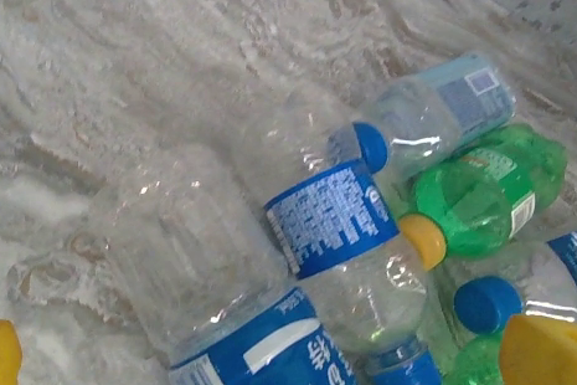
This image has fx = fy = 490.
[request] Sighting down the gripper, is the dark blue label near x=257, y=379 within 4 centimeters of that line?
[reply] No
